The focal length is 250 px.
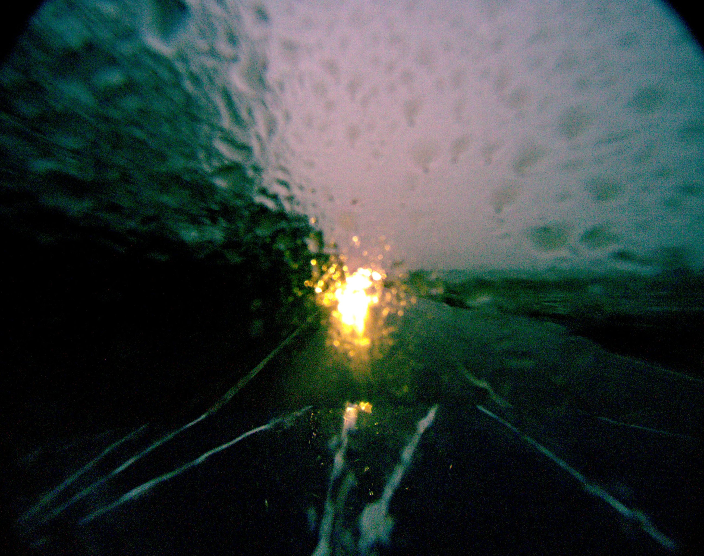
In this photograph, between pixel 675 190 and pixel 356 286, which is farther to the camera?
pixel 356 286

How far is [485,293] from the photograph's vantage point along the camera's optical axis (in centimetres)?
3836

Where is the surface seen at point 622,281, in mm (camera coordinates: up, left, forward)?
(-38, -8944, 8214)

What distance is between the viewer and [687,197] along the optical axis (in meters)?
6.97

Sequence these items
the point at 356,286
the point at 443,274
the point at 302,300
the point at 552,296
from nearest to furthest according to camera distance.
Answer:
1. the point at 443,274
2. the point at 302,300
3. the point at 356,286
4. the point at 552,296

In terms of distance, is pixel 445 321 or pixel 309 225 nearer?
pixel 445 321

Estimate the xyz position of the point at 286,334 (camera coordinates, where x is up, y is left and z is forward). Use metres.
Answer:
(-1.72, 2.13, 7.86)

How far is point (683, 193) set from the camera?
23.0 feet

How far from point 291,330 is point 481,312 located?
9710mm

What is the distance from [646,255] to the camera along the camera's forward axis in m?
7.75

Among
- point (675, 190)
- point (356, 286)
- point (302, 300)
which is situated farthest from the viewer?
point (356, 286)

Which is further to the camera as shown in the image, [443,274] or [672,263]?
[672,263]

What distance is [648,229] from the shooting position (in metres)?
7.66

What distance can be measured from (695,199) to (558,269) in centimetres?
929

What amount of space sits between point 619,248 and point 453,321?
7.94 metres

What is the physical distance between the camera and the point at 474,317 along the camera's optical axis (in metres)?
10.6

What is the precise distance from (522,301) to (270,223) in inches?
1019

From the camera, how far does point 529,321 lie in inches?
442

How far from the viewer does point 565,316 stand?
14006mm

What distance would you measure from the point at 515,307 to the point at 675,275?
1482 cm

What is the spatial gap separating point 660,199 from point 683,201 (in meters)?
0.44

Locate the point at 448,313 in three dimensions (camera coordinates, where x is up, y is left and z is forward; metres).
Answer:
(-1.57, -4.62, 11.95)

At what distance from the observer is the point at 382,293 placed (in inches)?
1041
